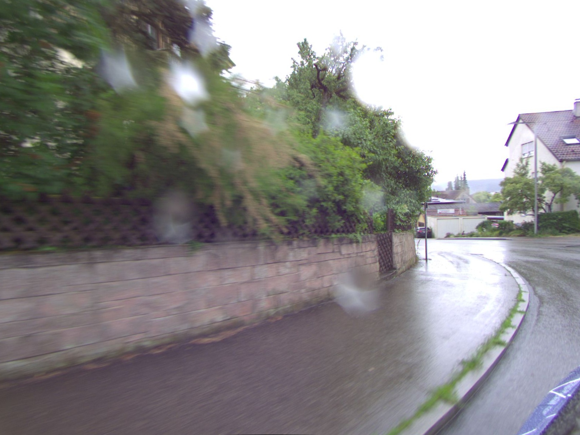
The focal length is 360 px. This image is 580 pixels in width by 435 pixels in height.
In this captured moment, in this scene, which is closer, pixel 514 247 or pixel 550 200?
pixel 514 247

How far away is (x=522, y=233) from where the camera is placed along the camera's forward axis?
2900cm

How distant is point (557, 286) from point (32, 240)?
955cm

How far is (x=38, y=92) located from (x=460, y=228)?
49562 millimetres

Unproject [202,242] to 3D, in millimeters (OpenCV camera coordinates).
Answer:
(-1062, 288, 4289)

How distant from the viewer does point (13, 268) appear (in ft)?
9.80

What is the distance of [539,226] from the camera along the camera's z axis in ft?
88.1

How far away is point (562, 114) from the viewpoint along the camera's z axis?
1325 inches

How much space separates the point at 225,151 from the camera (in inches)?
143

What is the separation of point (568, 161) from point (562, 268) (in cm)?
2342

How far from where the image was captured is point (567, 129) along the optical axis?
31.4 meters

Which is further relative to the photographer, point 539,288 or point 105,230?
point 539,288

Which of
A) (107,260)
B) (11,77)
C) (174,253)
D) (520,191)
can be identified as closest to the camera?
(11,77)

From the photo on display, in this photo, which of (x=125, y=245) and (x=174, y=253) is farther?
(x=174, y=253)

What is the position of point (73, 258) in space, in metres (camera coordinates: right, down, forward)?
(-2.06, 0.37, 3.32)

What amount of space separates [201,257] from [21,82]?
7.90ft

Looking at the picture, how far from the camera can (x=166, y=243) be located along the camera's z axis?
4.04 m

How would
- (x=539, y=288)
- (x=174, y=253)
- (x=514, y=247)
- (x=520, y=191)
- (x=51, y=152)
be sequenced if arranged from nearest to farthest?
(x=51, y=152)
(x=174, y=253)
(x=539, y=288)
(x=514, y=247)
(x=520, y=191)

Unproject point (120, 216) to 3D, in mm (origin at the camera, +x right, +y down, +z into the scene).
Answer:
(-1767, -4, 3672)

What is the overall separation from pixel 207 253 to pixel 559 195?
33.7 meters

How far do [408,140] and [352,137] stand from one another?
2.24 metres

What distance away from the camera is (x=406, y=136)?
415 inches

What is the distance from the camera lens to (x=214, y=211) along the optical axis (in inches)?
168
